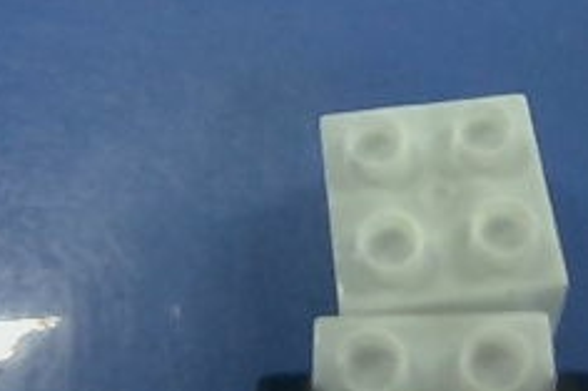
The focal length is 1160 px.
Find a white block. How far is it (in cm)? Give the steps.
Pixel: (439, 215)
Endpoints: (332, 227), (548, 206)
Apparent span = √((548 − 332)² + (227 − 206)²) = 217 px
Physical span ≈ 3.1 cm
Depth = focal length × physical span ÷ apparent span = 1160 × 3.1 ÷ 217 = 16.6 cm
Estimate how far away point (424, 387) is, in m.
0.150
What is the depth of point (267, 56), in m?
0.208
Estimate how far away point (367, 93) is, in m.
0.202
